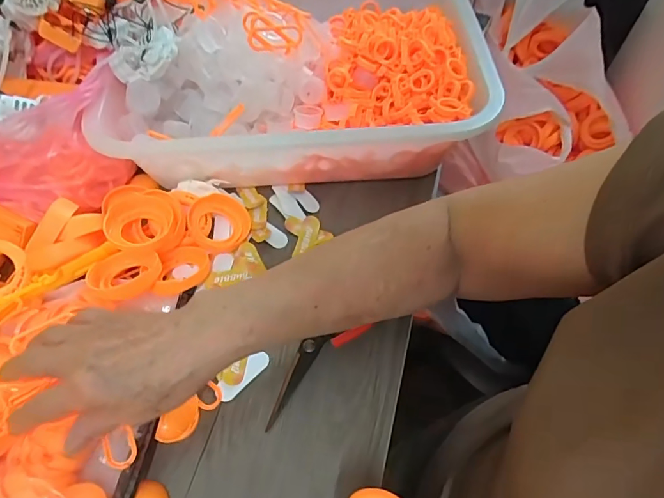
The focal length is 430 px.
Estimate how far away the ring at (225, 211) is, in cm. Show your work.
Opposite edges: (187, 223), (251, 223)
Actual span ~ 6.1 cm
Span in the image = 251 - 187 = 64 px
Distance from the camera = focal length * actual span / span in the image = 430 * 6.1 / 64 = 41.0 cm
